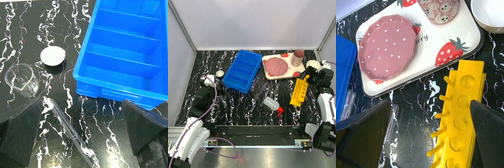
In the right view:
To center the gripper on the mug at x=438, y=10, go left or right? The answer is right.
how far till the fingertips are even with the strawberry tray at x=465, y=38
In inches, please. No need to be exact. 8 inches more.
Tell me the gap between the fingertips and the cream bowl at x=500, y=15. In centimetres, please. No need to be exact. I estimate 27 centimetres.
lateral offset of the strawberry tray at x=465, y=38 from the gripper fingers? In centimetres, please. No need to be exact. Around 8 centimetres to the right.
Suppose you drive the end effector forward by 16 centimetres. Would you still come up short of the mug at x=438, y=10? Yes.
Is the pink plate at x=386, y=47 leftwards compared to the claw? Yes.
